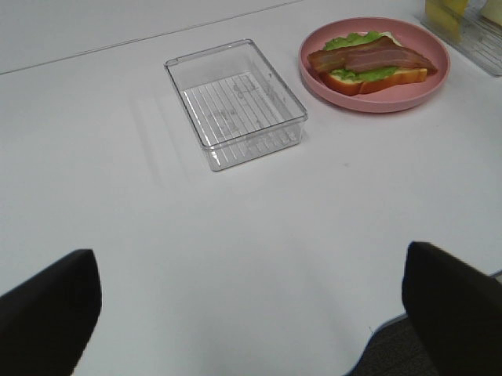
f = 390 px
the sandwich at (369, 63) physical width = 5.7 inches
